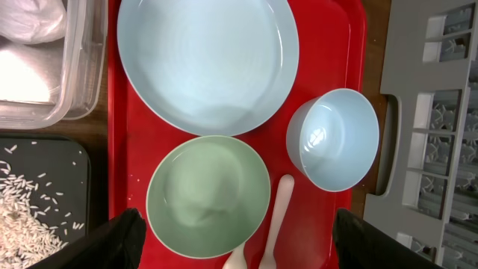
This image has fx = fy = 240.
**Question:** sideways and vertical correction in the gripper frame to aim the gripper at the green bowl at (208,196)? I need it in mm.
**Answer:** 35 millimeters to the left; 109 millimeters down

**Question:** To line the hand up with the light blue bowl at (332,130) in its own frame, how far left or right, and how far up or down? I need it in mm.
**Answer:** 125 millimeters to the right; 64 millimeters down

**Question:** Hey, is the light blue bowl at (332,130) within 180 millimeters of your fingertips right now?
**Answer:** no

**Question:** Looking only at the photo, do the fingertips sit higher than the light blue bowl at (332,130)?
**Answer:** no

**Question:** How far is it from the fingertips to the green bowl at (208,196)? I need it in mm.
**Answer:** 183 millimeters

